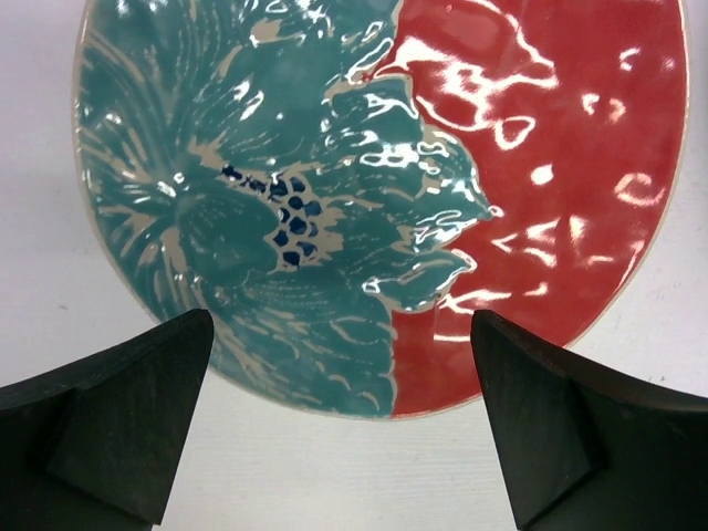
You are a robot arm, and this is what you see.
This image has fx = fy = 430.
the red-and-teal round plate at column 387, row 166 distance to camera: 0.163 metres
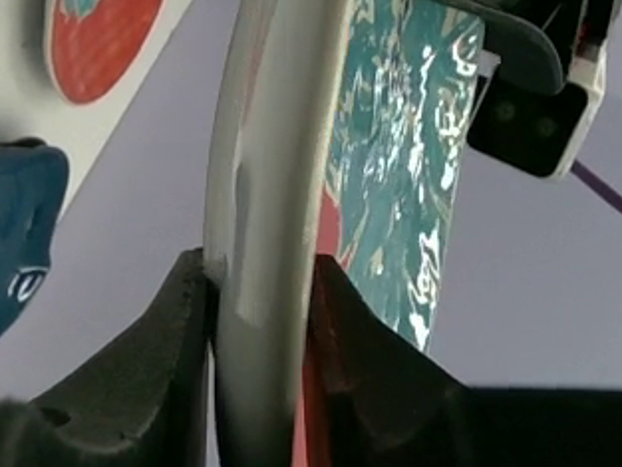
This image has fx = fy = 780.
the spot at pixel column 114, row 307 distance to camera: 0.723 metres
